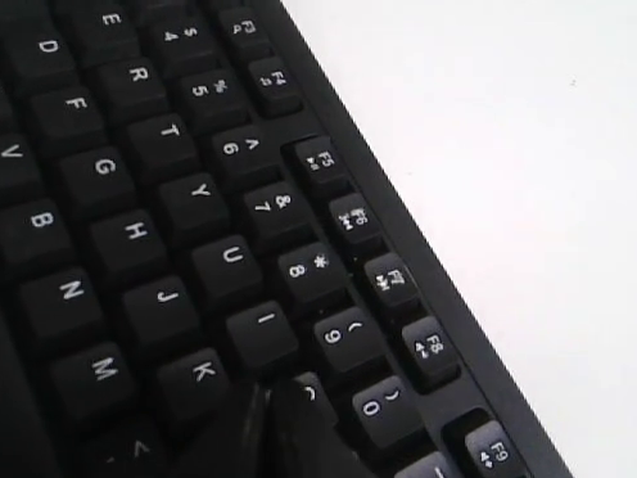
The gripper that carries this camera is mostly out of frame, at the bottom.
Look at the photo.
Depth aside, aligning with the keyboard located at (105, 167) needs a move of 2 in left and 2 in up.
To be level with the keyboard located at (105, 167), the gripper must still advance 2 in.
